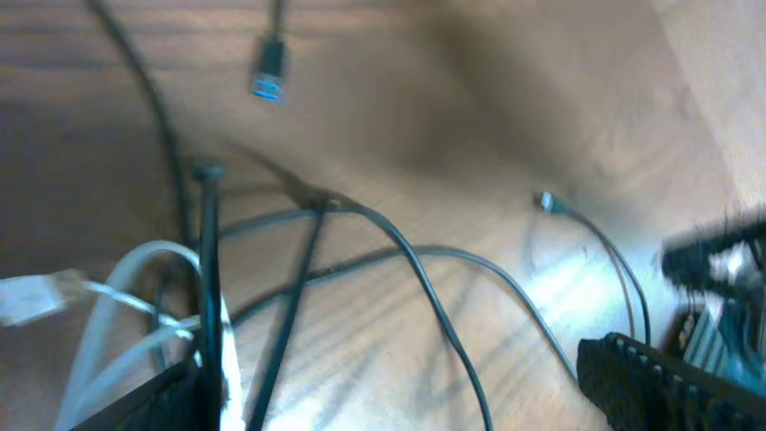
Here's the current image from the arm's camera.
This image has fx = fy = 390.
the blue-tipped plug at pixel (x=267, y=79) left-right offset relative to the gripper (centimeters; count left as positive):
6.9
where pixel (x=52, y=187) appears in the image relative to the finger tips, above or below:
above
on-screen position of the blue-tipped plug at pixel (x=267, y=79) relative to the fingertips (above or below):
above
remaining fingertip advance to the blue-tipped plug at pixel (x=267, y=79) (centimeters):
16.8
